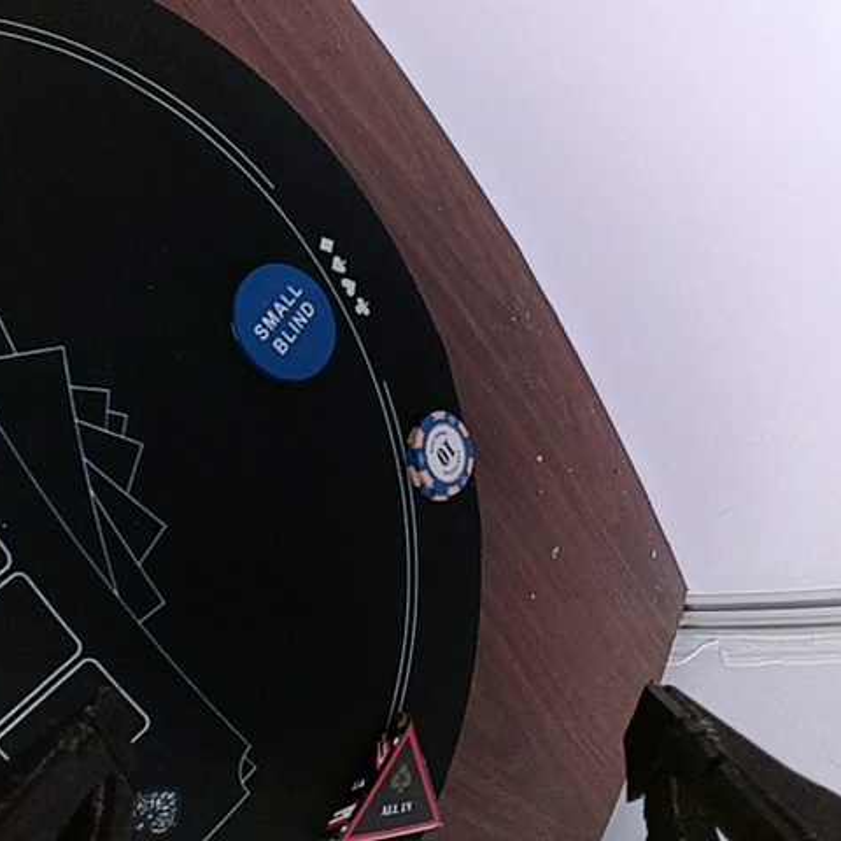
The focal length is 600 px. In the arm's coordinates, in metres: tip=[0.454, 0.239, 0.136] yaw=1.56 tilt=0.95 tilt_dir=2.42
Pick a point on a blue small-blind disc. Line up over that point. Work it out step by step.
Blue small-blind disc: at (284, 323)
Spot straight below the gripper: (148, 649)
Gap right in the picture ≈ 0.048 m
Gap up in the picture ≈ 0.125 m
Picture right, in the arm's axes = (cos(yaw), sin(yaw)) = (cos(1.56), sin(1.56)) = (0.011, 1.000)
Picture up, in the arm's axes = (-sin(yaw), cos(yaw)) = (-1.000, 0.011)
Move = gap right × picture right + gap up × picture up = 0.048 × (0.011, 1.000) + 0.125 × (-1.000, 0.011) = (-0.124, 0.049) m
New position = tip + move = (0.454, 0.239) + (-0.124, 0.049) = (0.330, 0.288) m
Length of the move = √((-0.124)² + 0.049²) = 0.133 m
Lined up before moving (within 0.02 m)? 0.133 ≥ 0.02, so no
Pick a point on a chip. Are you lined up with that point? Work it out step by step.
Chip: at (440, 445)
Spot straight below the gripper: (148, 649)
Gap right in the picture ≈ 0.134 m
Gap up in the picture ≈ 0.085 m
Picture right, in the arm's axes = (cos(yaw), sin(yaw)) = (cos(1.56), sin(1.56)) = (0.011, 1.000)
Picture up, in the arm's axes = (-sin(yaw), cos(yaw)) = (-1.000, 0.011)
Move = gap right × picture right + gap up × picture up = 0.134 × (0.011, 1.000) + 0.085 × (-1.000, 0.011) = (-0.084, 0.135) m
New position = tip + move = (0.454, 0.239) + (-0.084, 0.135) = (0.370, 0.374) m
Length of the move = √((-0.084)² + 0.135²) = 0.159 m
Lined up (within 0.02 m)? 0.159 ≥ 0.02, so no
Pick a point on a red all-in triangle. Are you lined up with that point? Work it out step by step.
Red all-in triangle: at (400, 805)
Spot straight below the gripper: (148, 649)
Gap right in the picture ≈ 0.107 m
Gap up in the picture ≈ -0.080 m
Picture right, in the arm's axes = (cos(yaw), sin(yaw)) = (cos(1.56), sin(1.56)) = (0.011, 1.000)
Picture up, in the arm's axes = (-sin(yaw), cos(yaw)) = (-1.000, 0.011)
Move = gap right × picture right + gap up × picture up = 0.107 × (0.011, 1.000) + (-0.080) × (-1.000, 0.011) = (0.081, 0.106) m
New position = tip + move = (0.454, 0.239) + (0.081, 0.106) = (0.535, 0.345) m
Length of the move = √(0.081² + 0.106²) = 0.133 m
Lined up (within 0.02 m)? 0.133 ≥ 0.02, so no
